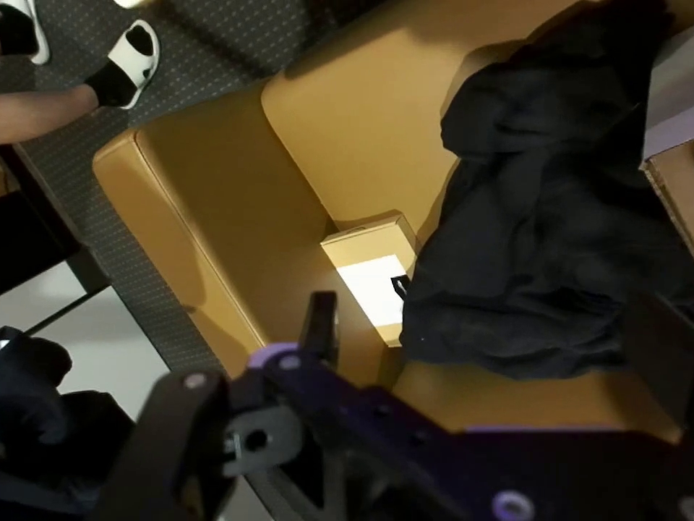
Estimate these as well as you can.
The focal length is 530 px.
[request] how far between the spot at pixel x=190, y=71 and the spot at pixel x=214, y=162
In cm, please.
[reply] distance from the spot at pixel x=190, y=71 to the spot at pixel x=214, y=162 is roughly 77.3 cm
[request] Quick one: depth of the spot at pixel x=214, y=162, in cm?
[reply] From the viewpoint of this photo, the spot at pixel x=214, y=162 is 73.0 cm away.
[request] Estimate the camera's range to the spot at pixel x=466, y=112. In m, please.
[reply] The spot at pixel x=466, y=112 appears at a camera distance of 0.617 m.
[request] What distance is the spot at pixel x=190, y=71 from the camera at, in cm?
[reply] In camera coordinates, the spot at pixel x=190, y=71 has a depth of 138.5 cm.
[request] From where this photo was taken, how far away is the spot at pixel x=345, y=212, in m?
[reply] Along the camera's viewing axis, the spot at pixel x=345, y=212 is 0.859 m out.
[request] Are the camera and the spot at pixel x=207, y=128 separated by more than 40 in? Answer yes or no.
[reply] no
